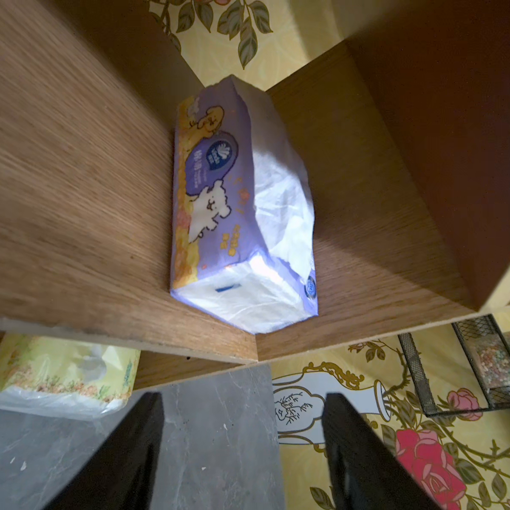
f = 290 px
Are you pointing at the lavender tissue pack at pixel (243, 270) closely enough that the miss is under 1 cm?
No.
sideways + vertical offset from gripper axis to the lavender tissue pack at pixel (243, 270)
Right: 0.2 cm; up: 2.1 cm.
